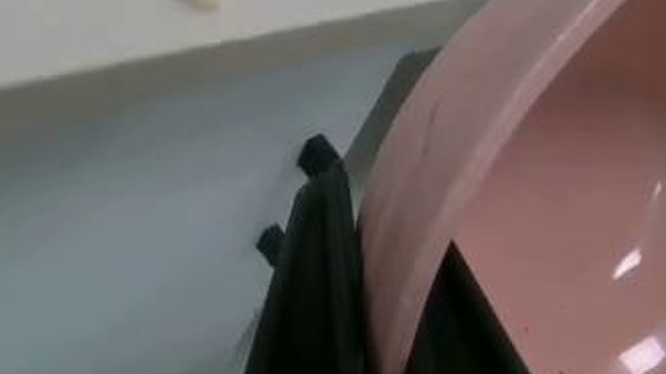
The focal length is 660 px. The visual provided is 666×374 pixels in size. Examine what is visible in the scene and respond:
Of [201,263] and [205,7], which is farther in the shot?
[201,263]

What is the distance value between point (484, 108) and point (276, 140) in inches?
9.86

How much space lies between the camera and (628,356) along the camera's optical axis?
16.0 centimetres

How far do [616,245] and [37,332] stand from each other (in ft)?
0.888

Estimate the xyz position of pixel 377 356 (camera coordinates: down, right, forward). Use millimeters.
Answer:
(21, 5, 82)

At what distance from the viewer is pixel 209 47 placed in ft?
0.709

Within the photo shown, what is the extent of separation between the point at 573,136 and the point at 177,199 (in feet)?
0.662

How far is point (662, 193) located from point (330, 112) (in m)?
0.201

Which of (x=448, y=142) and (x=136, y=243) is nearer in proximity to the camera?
(x=448, y=142)

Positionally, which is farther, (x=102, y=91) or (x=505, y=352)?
(x=102, y=91)

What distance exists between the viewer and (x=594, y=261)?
158mm

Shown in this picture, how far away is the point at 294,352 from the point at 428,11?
0.235 metres

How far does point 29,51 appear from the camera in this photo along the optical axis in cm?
18.5

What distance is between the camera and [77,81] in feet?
0.626

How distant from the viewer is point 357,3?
0.866 feet

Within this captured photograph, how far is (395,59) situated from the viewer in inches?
13.41

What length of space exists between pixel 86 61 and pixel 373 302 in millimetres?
140

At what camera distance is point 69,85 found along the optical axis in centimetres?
19.0

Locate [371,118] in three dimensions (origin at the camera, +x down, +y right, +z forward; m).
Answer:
(-0.039, 0.021, 0.383)

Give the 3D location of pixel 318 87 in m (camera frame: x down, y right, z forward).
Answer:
(-0.046, -0.007, 0.312)

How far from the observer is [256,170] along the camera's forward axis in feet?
1.098

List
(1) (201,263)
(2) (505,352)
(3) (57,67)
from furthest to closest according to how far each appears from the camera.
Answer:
(1) (201,263) > (3) (57,67) > (2) (505,352)

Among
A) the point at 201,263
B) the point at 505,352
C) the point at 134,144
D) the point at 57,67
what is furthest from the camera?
the point at 201,263
